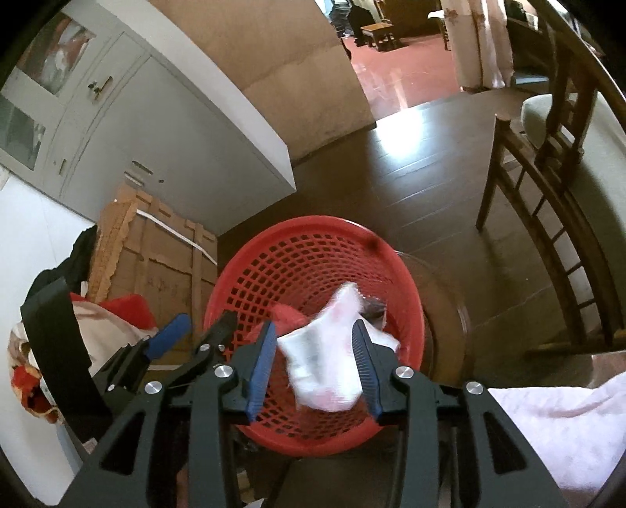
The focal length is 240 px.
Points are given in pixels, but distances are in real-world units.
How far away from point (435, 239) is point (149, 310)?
936 mm

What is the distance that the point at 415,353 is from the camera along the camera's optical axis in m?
0.14

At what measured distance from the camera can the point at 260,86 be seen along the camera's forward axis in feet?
2.91

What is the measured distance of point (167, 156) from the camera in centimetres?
69.9

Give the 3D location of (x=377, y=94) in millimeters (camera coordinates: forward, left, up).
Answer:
(1335, -447, 1207)

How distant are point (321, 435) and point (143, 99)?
2.996 feet

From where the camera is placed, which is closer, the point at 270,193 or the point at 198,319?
the point at 198,319

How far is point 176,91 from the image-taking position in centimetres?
50.5

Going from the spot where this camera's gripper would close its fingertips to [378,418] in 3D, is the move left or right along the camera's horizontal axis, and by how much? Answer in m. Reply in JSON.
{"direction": "right", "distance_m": 0.020}

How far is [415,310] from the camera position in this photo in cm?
15.4

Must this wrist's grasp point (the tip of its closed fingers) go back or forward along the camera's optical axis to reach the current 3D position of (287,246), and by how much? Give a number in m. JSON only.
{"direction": "forward", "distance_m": 0.116}

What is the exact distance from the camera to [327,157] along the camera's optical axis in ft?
3.71

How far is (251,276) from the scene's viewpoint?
26.2 centimetres

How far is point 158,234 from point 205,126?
0.45m

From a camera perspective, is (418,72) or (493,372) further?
(418,72)

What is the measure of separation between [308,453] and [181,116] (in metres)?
0.89

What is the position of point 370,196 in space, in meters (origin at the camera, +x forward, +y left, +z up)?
(0.917, -0.226, 0.276)

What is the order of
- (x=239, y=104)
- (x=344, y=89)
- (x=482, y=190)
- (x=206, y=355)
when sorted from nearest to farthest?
(x=206, y=355) → (x=482, y=190) → (x=239, y=104) → (x=344, y=89)

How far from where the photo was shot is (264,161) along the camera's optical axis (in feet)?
2.88

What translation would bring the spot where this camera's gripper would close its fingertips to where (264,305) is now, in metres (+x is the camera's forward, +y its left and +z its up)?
(0.152, 0.061, -0.011)

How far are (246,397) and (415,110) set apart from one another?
4.838 feet

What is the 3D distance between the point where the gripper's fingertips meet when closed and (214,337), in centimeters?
7.6

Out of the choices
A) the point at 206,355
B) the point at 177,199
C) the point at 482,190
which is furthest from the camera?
the point at 177,199

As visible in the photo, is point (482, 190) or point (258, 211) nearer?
point (482, 190)

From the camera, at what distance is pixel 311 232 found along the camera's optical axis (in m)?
0.23

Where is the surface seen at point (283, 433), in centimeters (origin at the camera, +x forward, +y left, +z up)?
(16.9, 2.6, -14.5)

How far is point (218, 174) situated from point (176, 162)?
181 mm
